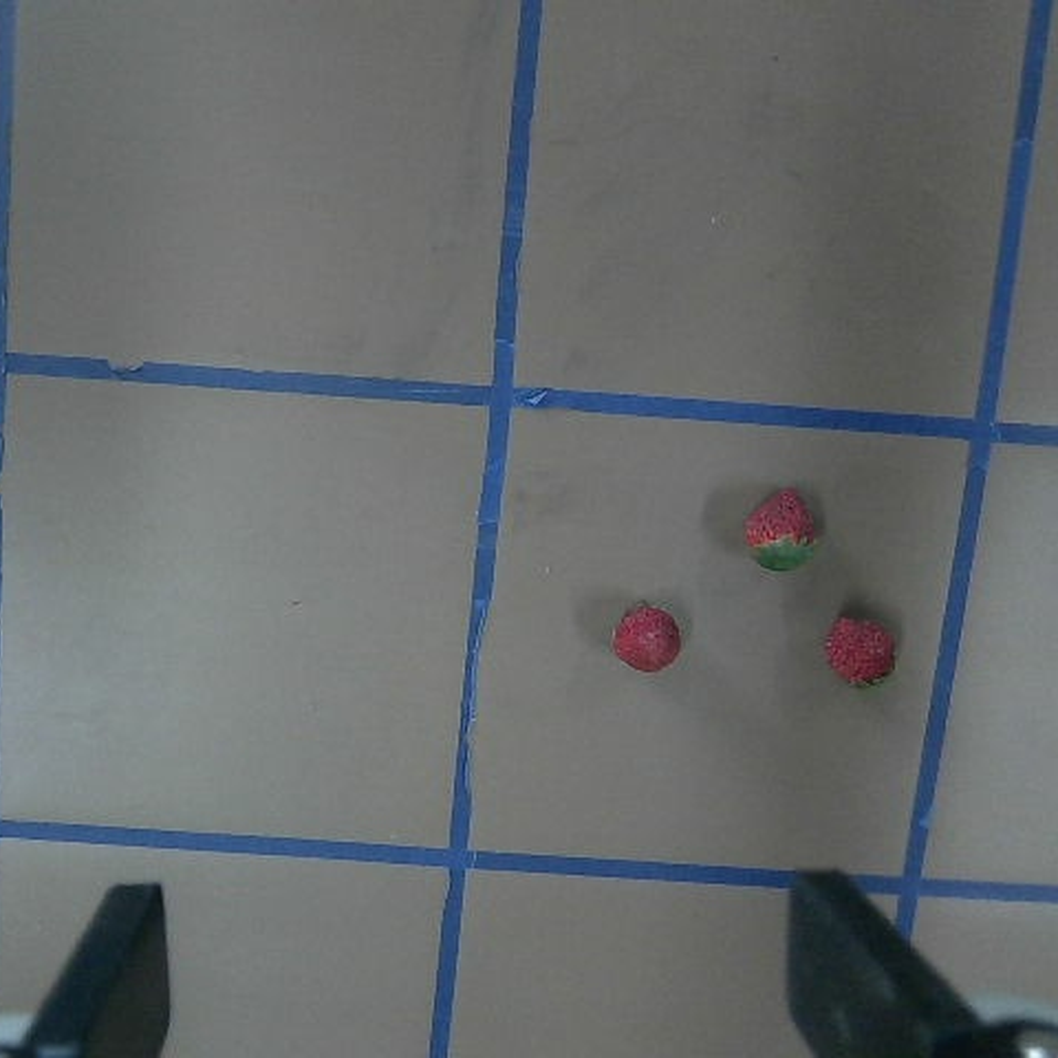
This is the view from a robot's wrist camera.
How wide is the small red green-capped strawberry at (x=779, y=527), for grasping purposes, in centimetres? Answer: 3.2
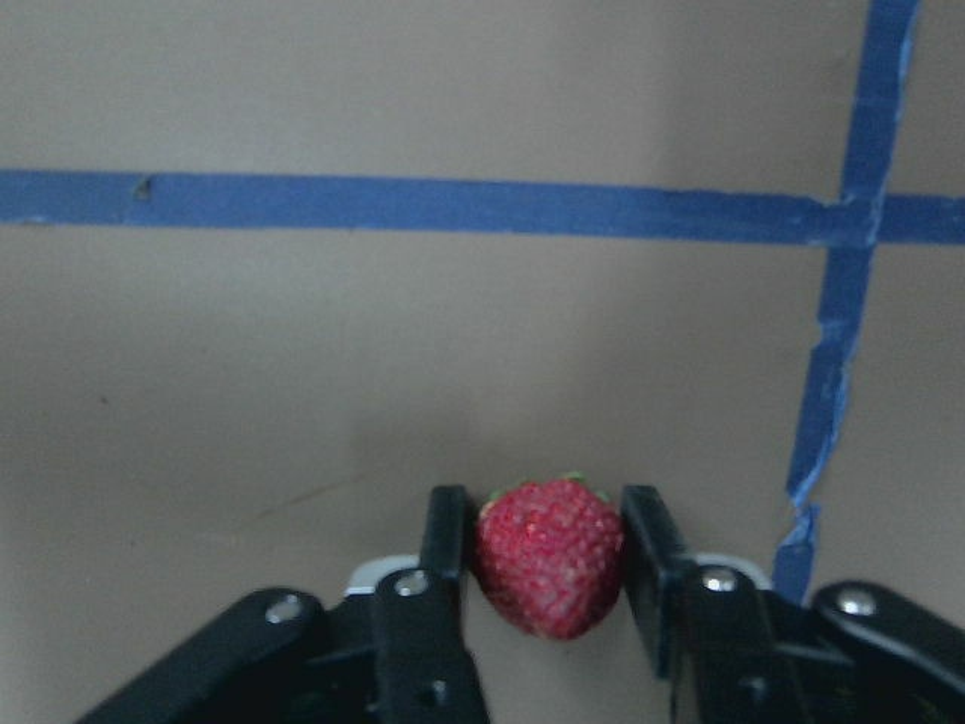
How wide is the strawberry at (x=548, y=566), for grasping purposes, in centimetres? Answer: 2.8
